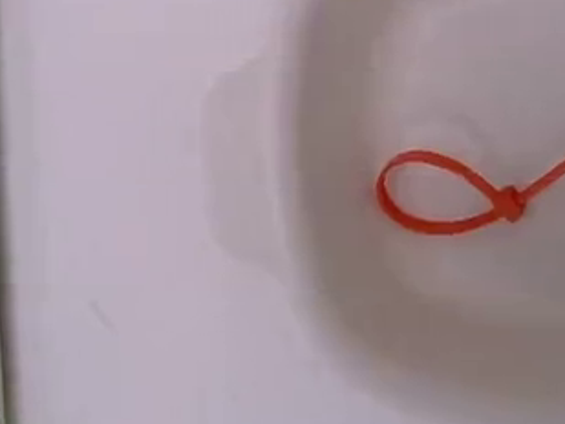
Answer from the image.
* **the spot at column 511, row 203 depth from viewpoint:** 21cm
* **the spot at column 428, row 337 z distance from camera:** 21cm
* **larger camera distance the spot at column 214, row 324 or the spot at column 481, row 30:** The spot at column 214, row 324
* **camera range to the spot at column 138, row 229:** 29cm
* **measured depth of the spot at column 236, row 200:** 22cm
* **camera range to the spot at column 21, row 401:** 32cm
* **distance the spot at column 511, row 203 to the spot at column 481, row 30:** 5cm
